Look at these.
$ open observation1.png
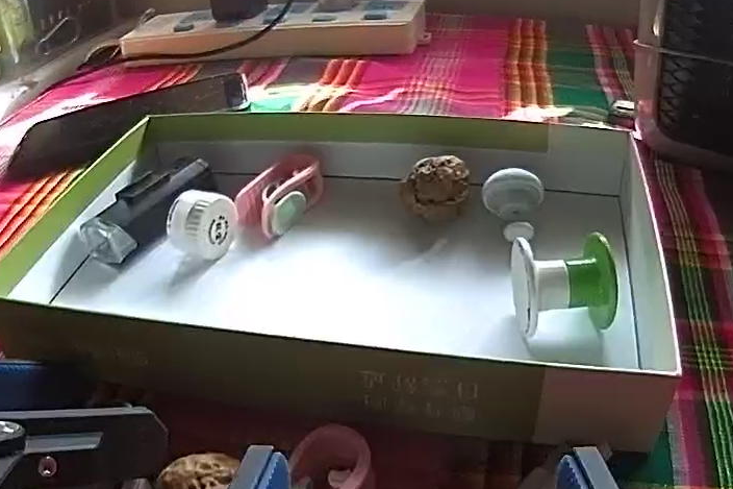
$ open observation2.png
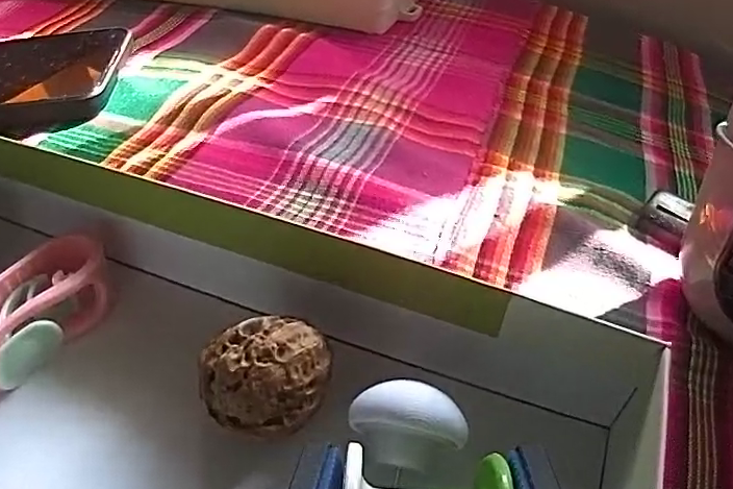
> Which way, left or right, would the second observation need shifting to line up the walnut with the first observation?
right
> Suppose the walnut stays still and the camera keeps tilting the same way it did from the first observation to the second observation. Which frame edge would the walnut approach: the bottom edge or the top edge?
the bottom edge
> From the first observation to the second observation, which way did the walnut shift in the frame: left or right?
left
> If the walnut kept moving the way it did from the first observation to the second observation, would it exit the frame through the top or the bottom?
the bottom
